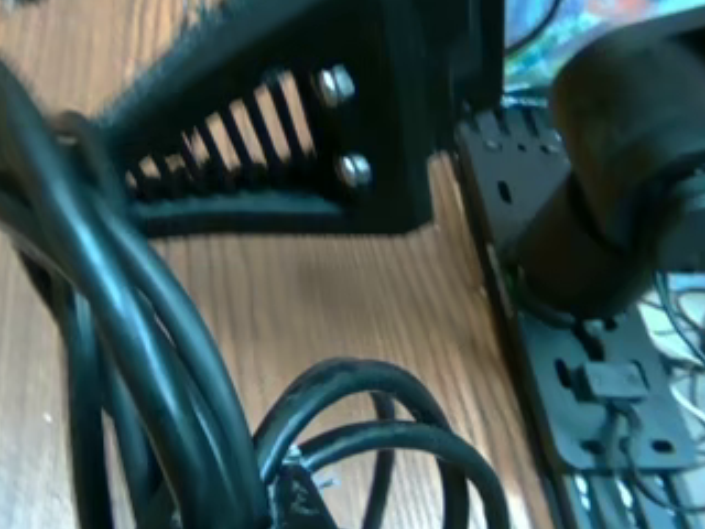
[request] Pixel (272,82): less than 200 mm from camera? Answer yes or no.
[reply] yes
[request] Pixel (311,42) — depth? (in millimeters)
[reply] 110 mm
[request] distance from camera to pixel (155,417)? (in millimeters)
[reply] 76 mm
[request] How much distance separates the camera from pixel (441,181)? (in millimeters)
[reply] 445 mm
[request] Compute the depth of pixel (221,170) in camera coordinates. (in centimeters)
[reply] 13.7 cm
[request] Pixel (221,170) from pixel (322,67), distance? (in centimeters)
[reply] 3.4 cm
